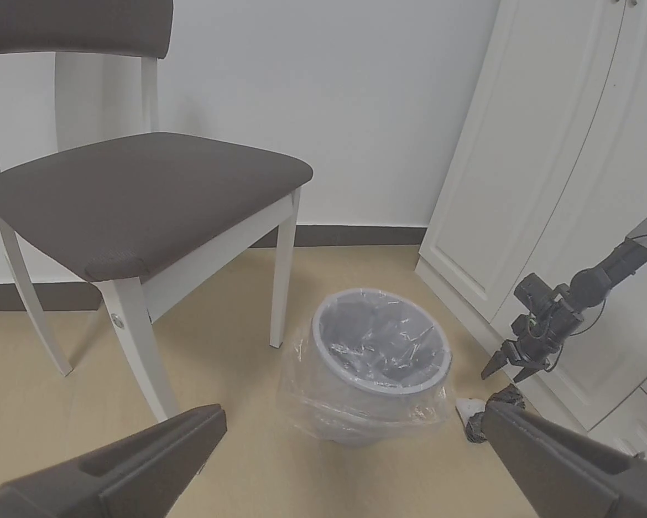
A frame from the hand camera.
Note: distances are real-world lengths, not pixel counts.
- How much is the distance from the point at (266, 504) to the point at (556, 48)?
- 45.6 inches
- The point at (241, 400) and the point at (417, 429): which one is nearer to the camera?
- the point at (417, 429)
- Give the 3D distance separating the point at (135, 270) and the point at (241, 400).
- 17.9 inches
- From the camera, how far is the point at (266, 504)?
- 14.9 inches
